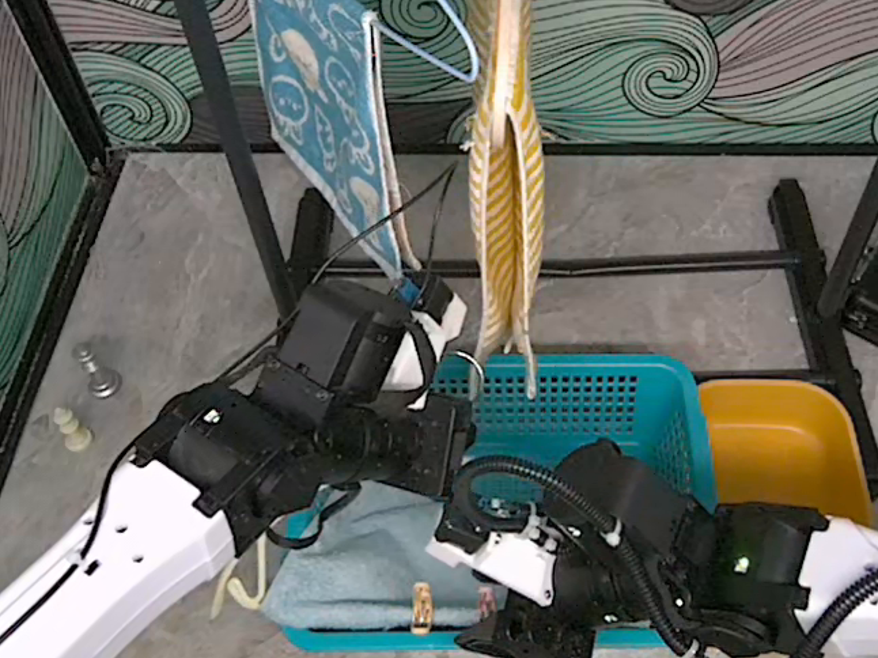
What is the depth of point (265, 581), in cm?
76.2
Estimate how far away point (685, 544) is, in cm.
59.6
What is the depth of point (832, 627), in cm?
52.8
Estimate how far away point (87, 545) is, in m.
0.473
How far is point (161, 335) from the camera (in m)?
1.066
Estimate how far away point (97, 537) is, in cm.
47.8
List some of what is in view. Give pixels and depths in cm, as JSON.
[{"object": "silver chess pawn", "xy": [105, 384], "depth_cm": 100.4}]
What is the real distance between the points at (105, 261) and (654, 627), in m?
0.802
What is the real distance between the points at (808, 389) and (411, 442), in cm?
44.3
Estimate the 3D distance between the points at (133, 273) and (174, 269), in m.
0.048
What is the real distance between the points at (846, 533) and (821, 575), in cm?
2.9
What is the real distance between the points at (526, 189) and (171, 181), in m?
0.724
